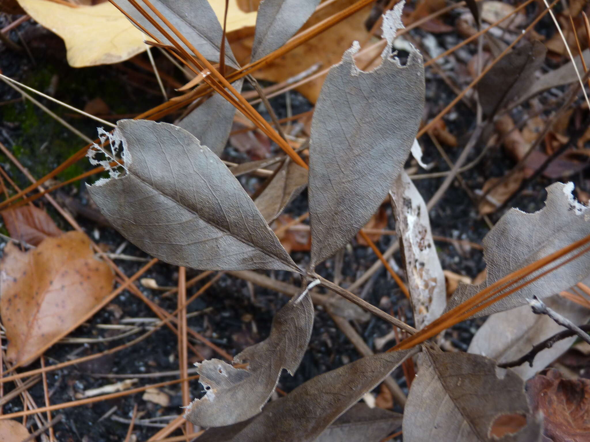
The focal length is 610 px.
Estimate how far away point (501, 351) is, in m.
0.182
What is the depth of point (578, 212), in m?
0.140
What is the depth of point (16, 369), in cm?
18.5
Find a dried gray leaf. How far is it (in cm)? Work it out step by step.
Position in the image: (360, 139)
Edge pixels: (315, 264), (400, 2)
Apparent size = √((400 - 315)² + (264 - 2)²) = 275 px
Actual size ≈ 6.3 cm
Distance = focal length × actual size / apparent size = 610 × 6.3 / 275 = 14.0 cm
